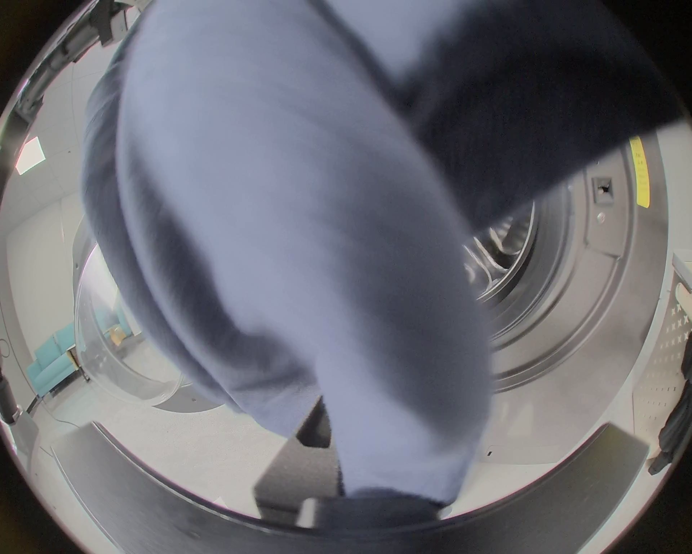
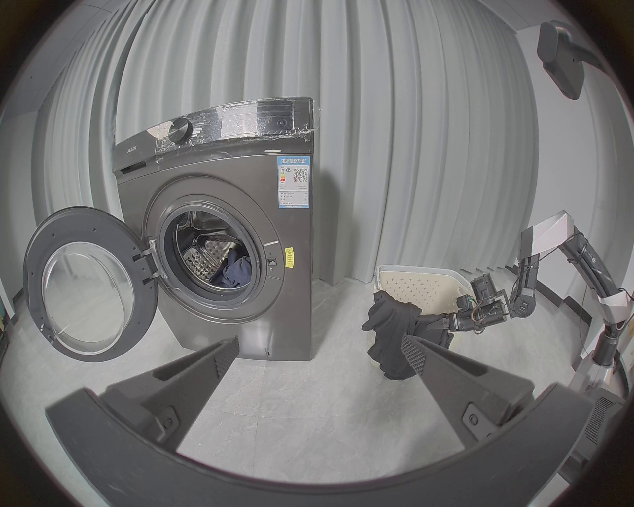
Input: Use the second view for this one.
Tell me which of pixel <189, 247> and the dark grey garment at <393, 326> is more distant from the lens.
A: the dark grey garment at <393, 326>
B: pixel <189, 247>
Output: B
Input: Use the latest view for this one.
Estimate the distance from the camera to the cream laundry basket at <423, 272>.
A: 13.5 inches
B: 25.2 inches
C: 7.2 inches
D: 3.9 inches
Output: B
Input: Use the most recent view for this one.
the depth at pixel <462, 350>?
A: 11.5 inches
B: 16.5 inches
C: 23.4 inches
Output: C
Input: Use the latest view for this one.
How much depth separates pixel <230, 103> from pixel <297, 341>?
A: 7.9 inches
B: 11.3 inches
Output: B
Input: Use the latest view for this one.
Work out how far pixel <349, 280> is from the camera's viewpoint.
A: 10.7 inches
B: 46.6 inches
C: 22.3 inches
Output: B
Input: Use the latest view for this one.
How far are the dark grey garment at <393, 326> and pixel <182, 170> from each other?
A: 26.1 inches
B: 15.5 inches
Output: A
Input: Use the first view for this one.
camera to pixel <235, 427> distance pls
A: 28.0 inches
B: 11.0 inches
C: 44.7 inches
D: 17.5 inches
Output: D
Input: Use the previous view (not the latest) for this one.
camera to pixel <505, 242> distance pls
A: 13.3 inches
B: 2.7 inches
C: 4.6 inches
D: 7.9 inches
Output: A
